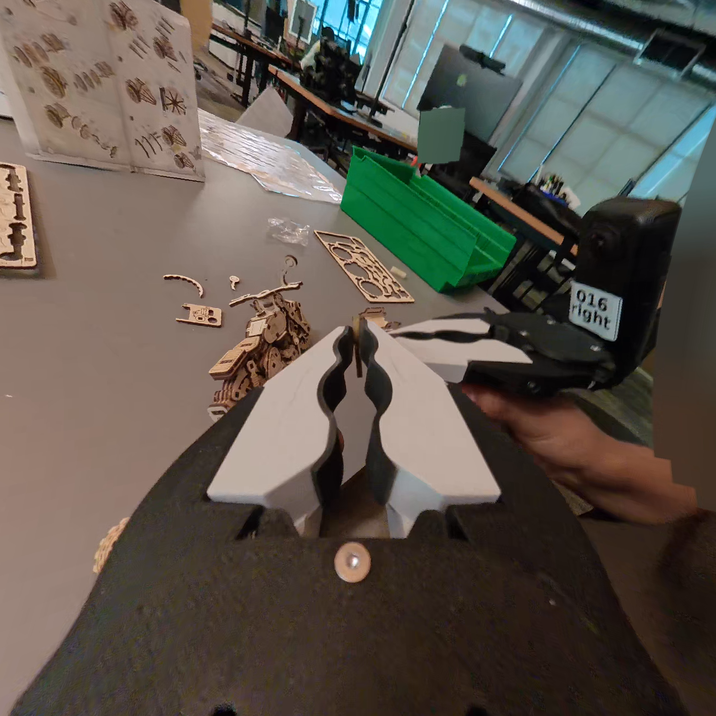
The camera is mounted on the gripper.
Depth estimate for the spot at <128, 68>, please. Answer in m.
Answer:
0.326 m
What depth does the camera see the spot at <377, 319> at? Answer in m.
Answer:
0.342 m
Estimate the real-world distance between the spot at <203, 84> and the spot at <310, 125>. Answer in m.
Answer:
2.272 m
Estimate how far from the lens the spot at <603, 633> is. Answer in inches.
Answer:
1.8 in
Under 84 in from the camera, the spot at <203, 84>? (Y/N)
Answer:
N
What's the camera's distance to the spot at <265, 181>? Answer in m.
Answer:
0.511 m
